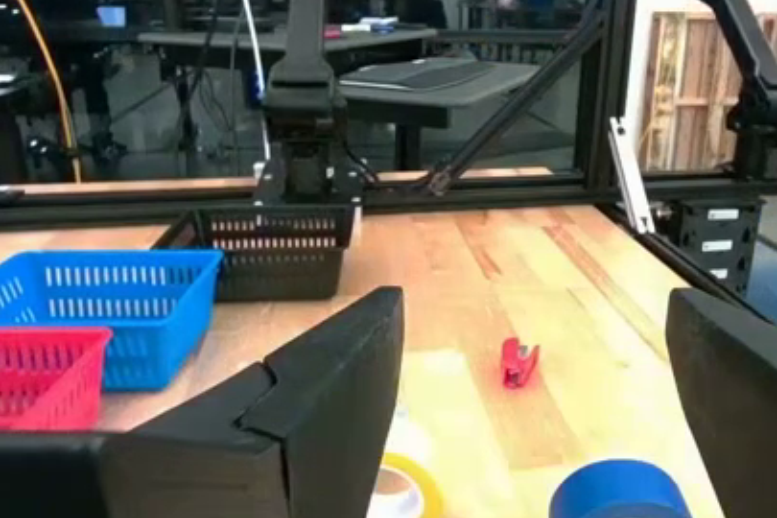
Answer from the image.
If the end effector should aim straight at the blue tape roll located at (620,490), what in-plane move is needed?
Right by 2.0 in; down by 5.8 in

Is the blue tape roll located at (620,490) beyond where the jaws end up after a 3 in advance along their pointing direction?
Yes

